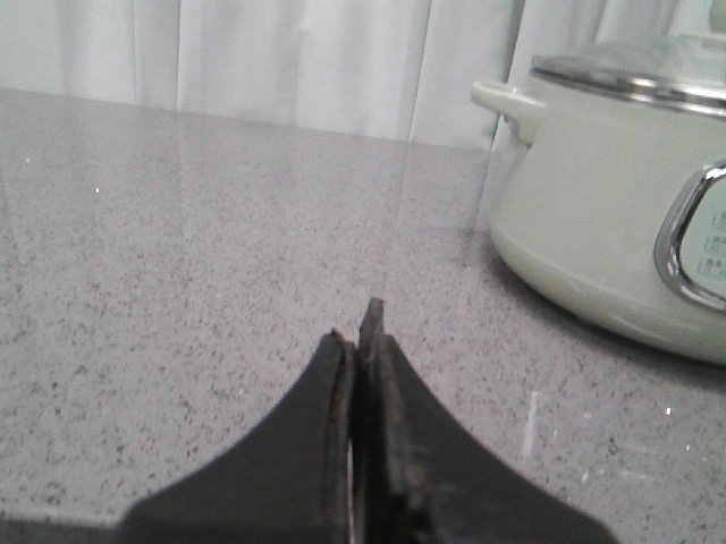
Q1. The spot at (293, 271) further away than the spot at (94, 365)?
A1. yes

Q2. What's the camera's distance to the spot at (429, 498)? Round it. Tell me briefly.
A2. Maybe 6cm.

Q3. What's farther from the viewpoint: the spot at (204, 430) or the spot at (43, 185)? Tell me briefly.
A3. Probably the spot at (43, 185).

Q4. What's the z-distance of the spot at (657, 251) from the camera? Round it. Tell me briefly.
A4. Estimated at 28cm.

